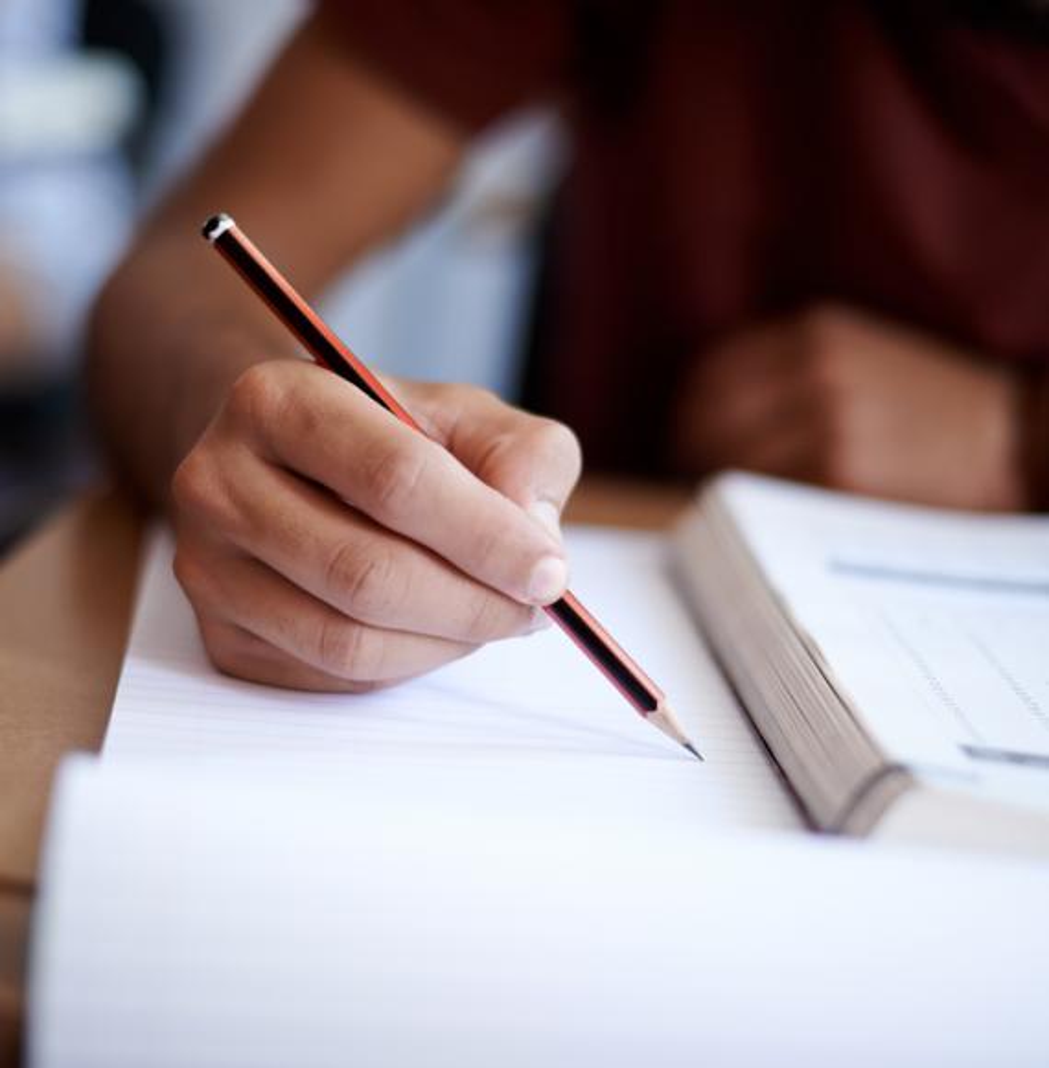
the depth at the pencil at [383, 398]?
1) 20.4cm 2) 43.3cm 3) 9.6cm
2
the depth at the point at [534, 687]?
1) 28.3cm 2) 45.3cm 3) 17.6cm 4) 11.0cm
2
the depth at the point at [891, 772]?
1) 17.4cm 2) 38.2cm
2
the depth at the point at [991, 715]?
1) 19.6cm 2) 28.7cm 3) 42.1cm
3
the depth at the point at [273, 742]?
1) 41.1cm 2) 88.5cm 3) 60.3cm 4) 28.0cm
1
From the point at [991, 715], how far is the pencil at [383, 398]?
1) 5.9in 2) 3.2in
1
